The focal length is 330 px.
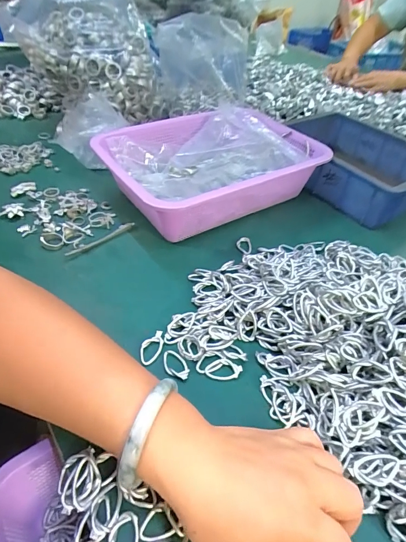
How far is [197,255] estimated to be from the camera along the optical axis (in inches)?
16.99

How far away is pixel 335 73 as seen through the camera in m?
0.94

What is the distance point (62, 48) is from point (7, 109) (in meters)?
0.26

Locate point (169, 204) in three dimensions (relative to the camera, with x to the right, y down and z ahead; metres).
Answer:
(-0.036, -0.072, 0.365)

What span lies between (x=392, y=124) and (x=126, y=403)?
69.9cm

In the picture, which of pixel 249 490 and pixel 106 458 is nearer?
pixel 249 490

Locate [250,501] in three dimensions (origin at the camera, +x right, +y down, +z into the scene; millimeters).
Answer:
(26, 126, 182)

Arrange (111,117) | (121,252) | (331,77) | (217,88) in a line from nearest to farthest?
(121,252) < (111,117) < (217,88) < (331,77)

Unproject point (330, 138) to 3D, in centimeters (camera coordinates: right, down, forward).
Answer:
(25.1, -26.0, 65.8)

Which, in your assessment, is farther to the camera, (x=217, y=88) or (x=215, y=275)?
(x=217, y=88)

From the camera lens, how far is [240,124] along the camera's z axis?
509 millimetres

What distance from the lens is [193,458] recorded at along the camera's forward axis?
0.19m

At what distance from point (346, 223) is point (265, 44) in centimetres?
94.9

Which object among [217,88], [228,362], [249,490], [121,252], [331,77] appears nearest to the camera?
[249,490]

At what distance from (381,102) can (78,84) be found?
1.960 feet

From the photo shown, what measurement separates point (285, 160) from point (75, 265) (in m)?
0.34

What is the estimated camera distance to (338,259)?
1.209 feet

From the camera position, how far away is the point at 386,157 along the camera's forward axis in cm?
58.9

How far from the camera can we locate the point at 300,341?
0.31m

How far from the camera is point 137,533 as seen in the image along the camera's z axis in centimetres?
22.2

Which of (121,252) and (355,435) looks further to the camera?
(121,252)

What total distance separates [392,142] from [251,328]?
1.490ft

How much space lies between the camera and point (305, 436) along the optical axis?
23.4cm
